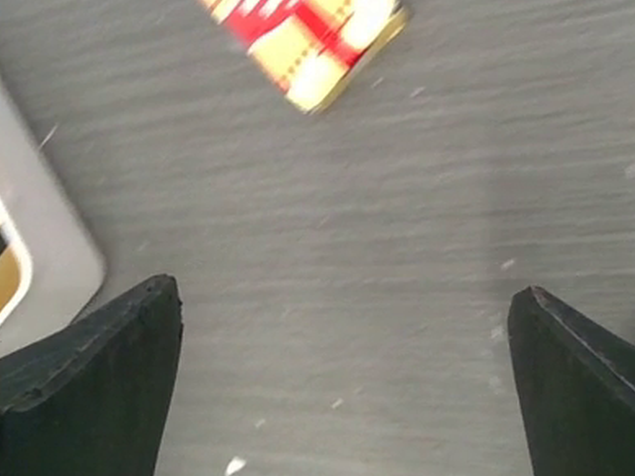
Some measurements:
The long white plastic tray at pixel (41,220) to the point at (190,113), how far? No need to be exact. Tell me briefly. Looks like 10 cm.
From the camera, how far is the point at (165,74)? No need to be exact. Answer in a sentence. That's 41 cm.
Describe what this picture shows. A gripper's two dark fingers reach over a grey, streaked surface with a red and yellow package at the top and part of a pale, rounded-corner object at the left.
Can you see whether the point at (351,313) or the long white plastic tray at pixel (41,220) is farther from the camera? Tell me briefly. Looks like the long white plastic tray at pixel (41,220).
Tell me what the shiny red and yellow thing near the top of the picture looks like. It looks like a small package or box with a glossy red and yellow wrapper.
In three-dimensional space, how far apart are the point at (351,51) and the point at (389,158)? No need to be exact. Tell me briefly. Roughly 5 cm.
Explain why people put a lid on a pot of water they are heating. A lid keeps the heat in, so the water boils sooner.
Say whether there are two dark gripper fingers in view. Yes, there are two.
